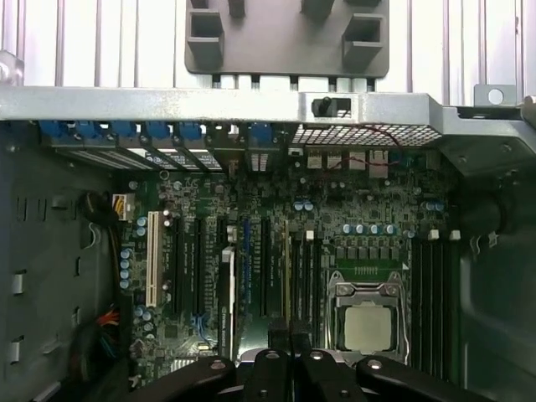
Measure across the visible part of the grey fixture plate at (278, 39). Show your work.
True size ≈ 18.2 cm
Opposite edges: (186, 38), (388, 38)
Apparent size = 388 - 186 = 202 px
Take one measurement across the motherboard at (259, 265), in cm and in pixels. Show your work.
True size ≈ 29.6 cm
Opposite edges: (121, 275), (438, 253)
Apparent size = √((438 - 121)² + (275 - 253)²) = 318 px
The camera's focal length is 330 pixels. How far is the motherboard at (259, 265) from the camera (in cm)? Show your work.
Depth = focal length × true size / apparent size = 330 × 29.6 / 318 = 30.7 cm
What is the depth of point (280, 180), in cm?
31.6
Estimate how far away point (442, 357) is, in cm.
31.0
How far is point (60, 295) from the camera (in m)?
0.23
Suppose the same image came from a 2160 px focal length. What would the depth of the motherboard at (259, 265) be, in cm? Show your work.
Depth = focal length × true size / apparent size = 2160 × 29.6 / 318 = 201.1 cm
